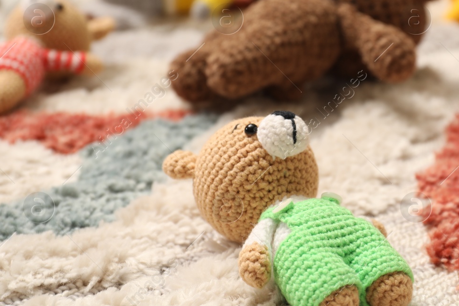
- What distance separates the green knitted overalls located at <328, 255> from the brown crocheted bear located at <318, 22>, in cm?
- around 21.2cm
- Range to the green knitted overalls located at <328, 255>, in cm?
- around 43.3cm
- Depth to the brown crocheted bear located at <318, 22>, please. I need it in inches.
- around 23.6in
